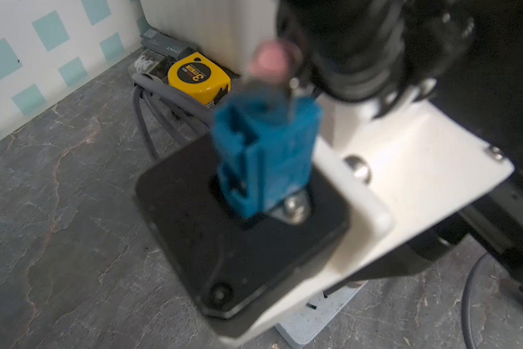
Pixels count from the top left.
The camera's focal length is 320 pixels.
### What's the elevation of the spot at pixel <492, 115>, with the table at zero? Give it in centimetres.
Approx. 17 centimeters.

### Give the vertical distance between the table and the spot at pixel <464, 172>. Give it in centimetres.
Approx. 17 centimeters.

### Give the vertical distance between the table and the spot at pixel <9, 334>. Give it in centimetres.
Approx. 0 centimeters.

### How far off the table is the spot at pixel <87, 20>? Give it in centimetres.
Approx. 3 centimeters.

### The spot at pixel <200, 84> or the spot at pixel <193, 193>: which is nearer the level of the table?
The spot at pixel <200, 84>.

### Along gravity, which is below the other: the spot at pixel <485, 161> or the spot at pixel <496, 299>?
The spot at pixel <496, 299>.

